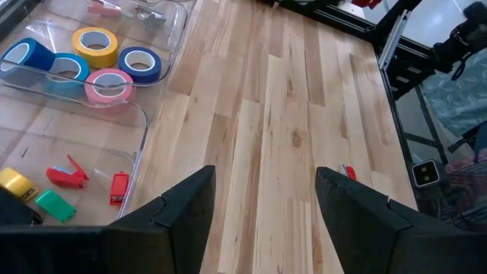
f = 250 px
(1) Determine how far the end effector tips are from the yellow roll at column 88, row 36. Measure in meters. Answer in JSON.
Solution: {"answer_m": 0.405}
(2) Determine how far the end effector tips are from the tape at column 135, row 54. Measure in meters. Answer in JSON.
Solution: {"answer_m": 0.365}
